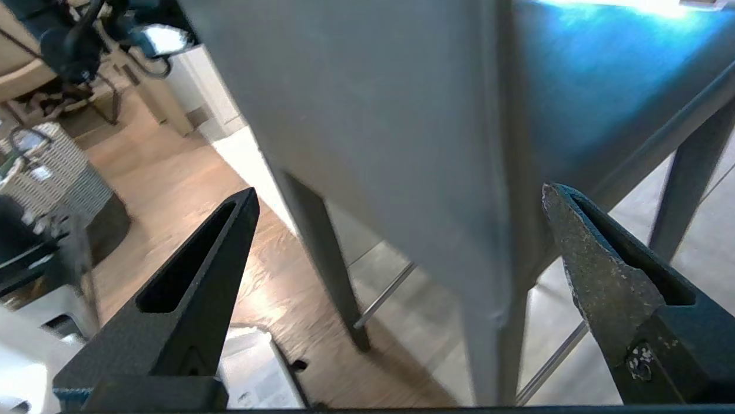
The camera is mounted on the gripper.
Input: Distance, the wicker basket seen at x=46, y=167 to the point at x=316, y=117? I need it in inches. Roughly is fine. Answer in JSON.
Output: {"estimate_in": 50}
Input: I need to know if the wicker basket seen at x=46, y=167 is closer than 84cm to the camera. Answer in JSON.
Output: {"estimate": false}
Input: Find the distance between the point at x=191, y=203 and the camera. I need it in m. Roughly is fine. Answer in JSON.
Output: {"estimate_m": 1.40}
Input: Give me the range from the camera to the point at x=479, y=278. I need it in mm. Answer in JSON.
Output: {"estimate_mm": 239}
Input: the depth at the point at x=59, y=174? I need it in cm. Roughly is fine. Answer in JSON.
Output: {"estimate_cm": 118}
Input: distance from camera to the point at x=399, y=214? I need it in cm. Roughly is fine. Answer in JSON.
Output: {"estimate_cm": 27}
